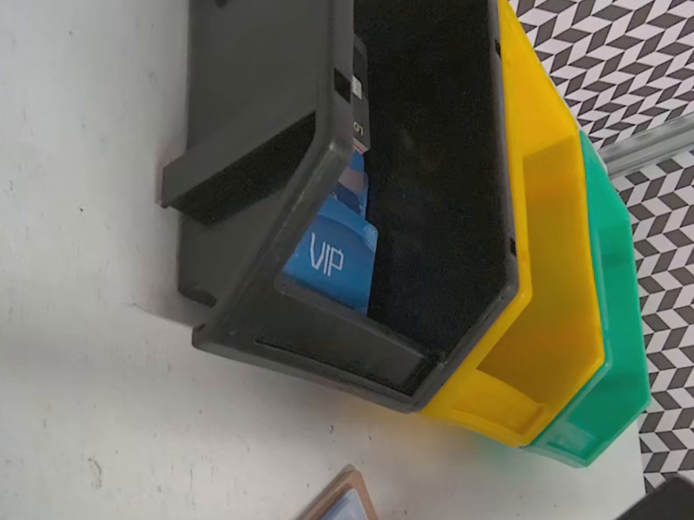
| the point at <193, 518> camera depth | 18.2 cm |
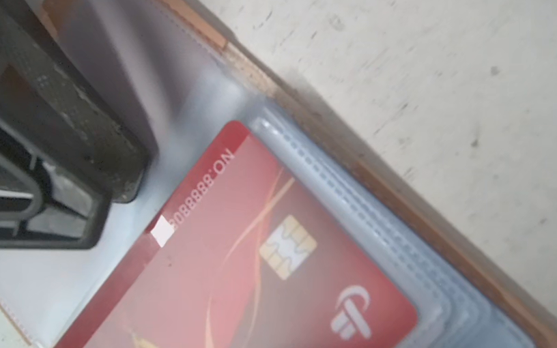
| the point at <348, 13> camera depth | 10.2 cm |
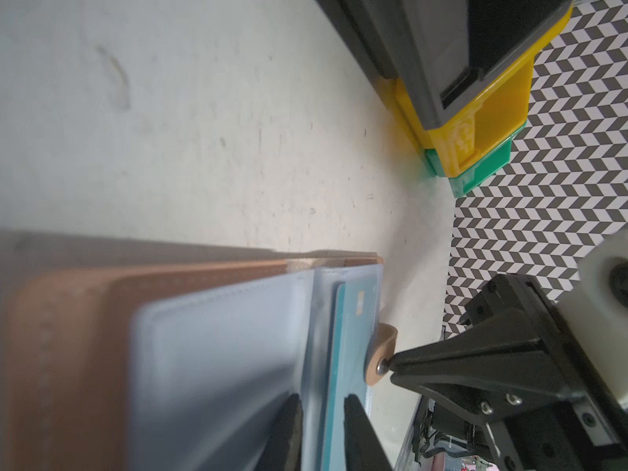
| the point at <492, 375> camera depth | 13.0 cm |
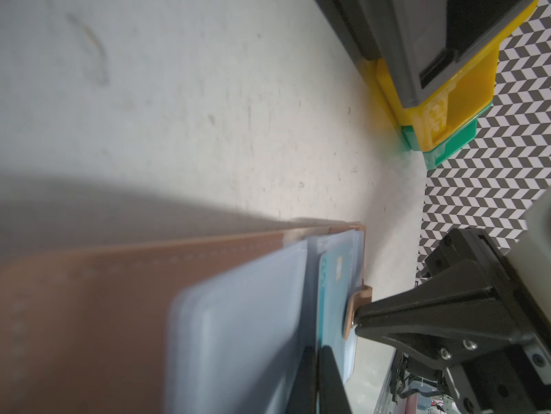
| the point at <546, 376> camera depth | 9.6 cm |
